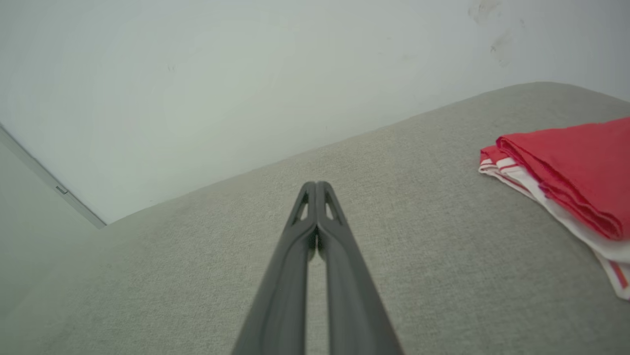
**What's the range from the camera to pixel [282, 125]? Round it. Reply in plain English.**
From the viewpoint of this photo, pixel [282, 125] is 0.67 m away.

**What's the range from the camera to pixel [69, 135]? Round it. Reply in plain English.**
From the viewpoint of this photo, pixel [69, 135] is 0.74 m away.

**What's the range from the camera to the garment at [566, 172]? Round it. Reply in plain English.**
From the viewpoint of this photo, the garment at [566, 172] is 0.18 m away.

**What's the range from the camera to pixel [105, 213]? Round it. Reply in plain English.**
From the viewpoint of this photo, pixel [105, 213] is 0.93 m away.

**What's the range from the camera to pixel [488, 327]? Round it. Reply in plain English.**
From the viewpoint of this photo, pixel [488, 327] is 0.15 m away.

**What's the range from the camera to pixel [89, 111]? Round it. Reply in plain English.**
From the viewpoint of this photo, pixel [89, 111] is 0.69 m away.

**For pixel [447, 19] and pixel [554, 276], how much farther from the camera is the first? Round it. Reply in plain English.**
The depth gap between pixel [554, 276] and the farther pixel [447, 19] is 0.35 m.

